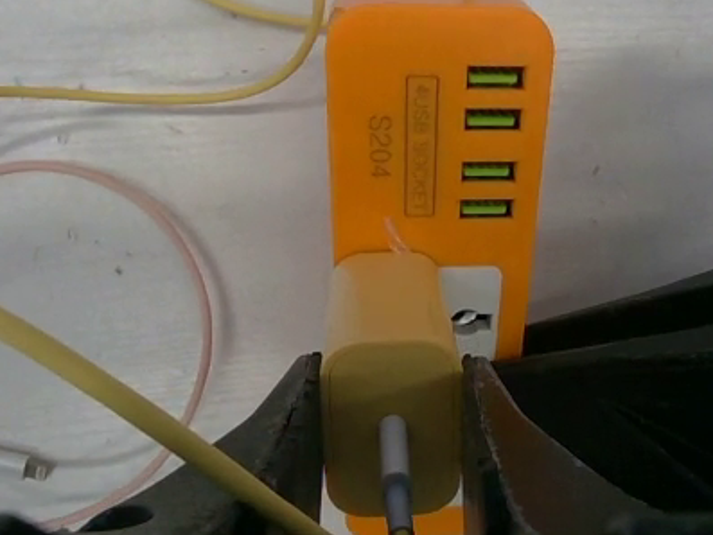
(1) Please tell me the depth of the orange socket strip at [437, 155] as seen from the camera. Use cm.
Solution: ~15cm
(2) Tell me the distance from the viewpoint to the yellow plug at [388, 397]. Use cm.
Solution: ~13cm
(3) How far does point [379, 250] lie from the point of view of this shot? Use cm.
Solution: ~16cm
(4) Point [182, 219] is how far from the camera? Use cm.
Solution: ~23cm
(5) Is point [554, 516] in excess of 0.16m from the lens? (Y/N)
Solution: N
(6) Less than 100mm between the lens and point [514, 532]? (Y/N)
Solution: Y
